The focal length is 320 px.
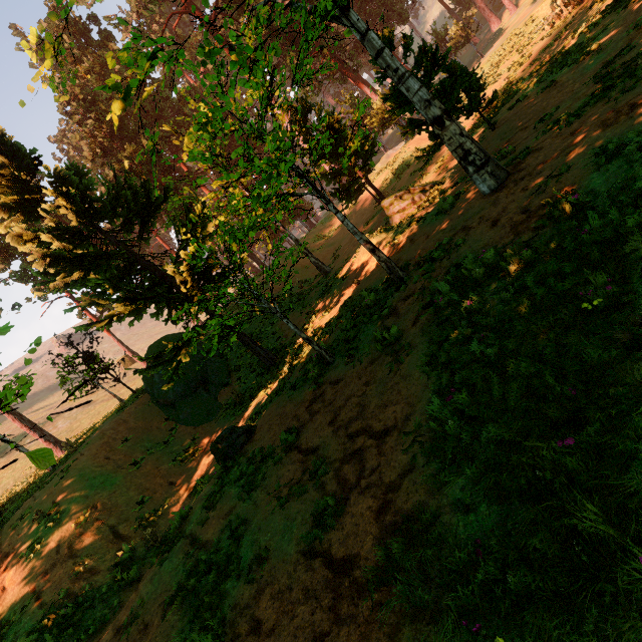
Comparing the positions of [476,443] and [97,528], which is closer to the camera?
[476,443]

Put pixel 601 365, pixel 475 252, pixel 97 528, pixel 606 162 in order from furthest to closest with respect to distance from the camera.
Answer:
pixel 97 528, pixel 475 252, pixel 606 162, pixel 601 365

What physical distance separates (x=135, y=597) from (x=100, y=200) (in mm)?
12681

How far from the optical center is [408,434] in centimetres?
507

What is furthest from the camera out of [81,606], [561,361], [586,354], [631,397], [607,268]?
[81,606]

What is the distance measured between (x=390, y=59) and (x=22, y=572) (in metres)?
19.1

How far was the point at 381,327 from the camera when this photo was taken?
8828mm

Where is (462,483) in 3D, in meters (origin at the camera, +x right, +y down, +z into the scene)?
(1.64, 1.87, 3.71)

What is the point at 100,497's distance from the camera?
12.3 m

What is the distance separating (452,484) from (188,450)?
13.8m

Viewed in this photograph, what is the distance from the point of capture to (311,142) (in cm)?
912

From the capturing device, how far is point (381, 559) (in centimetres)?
367

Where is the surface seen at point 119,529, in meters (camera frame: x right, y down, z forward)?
(-7.06, 7.31, 11.27)

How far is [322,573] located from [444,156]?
68.0 ft

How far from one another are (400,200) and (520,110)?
231 inches

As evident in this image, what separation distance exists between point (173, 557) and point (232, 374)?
36.1ft

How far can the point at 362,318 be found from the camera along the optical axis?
9.80m

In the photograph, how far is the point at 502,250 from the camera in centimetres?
657

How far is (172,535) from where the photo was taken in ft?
25.7

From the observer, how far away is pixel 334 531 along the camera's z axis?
15.9 feet

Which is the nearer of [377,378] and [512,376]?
[512,376]

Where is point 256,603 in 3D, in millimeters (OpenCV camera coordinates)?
(-970, 4233, 4812)

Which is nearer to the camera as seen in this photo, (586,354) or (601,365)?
(601,365)
